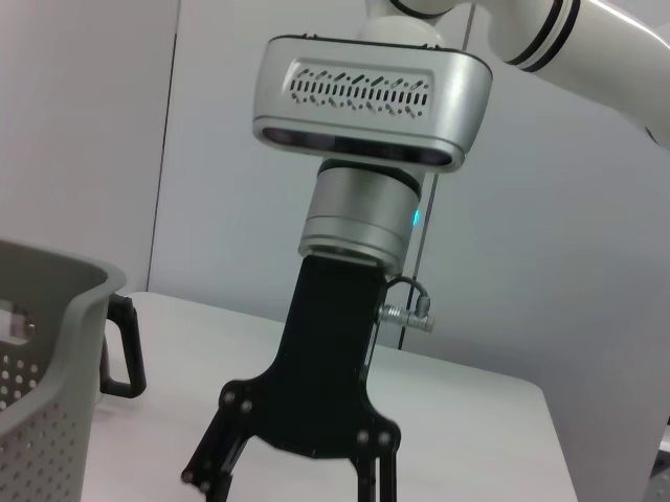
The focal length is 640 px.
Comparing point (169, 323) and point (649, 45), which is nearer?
point (649, 45)

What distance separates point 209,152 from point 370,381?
401mm

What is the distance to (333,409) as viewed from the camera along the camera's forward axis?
0.32 m

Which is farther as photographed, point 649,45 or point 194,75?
point 194,75

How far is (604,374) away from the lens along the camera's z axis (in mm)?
904

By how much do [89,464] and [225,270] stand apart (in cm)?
46.7

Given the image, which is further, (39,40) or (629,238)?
(629,238)

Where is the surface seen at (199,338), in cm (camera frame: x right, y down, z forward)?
(-15.9, 10.3, 79.3)

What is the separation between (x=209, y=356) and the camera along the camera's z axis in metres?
0.74

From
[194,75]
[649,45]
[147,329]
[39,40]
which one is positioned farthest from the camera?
[194,75]

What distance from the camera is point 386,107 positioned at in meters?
0.29

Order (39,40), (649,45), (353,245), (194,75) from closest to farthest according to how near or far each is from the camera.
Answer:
(353,245)
(649,45)
(39,40)
(194,75)

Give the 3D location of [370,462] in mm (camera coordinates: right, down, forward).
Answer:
(21, 102, 316)

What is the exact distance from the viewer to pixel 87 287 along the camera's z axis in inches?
14.69

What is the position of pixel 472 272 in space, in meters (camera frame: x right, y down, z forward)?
(0.204, 0.024, 0.901)

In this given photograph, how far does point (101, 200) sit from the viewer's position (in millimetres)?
801

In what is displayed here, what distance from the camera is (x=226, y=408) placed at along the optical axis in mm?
336

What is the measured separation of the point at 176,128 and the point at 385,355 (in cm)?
43.4

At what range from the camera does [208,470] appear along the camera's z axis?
13.25 inches

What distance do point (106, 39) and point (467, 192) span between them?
49.6cm

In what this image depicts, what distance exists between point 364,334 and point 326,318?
22 millimetres

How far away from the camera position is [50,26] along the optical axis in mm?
646

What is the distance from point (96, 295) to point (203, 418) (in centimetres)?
31.3
